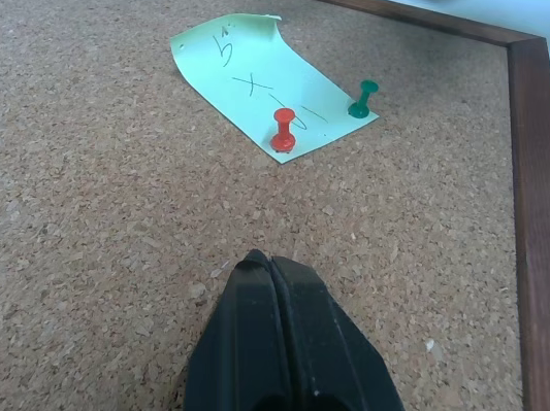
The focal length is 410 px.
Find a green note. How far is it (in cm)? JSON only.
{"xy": [266, 81], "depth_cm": 16.6}
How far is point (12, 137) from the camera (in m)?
0.13
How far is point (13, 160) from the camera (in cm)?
12.7
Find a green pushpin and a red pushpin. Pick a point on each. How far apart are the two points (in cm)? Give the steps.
Green pushpin: at (363, 100), depth ~ 15.2 cm
Red pushpin: at (284, 128), depth ~ 13.3 cm
Gap in the image plane ~ 3.6 cm
Depth gap = 15.2 - 13.3 = 1.9 cm
Straight-line distance = sqrt(gap in the image plane**2 + depth gap**2) = sqrt(3.6**2 + 1.9**2) = 4.1 cm
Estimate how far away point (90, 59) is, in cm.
16.8
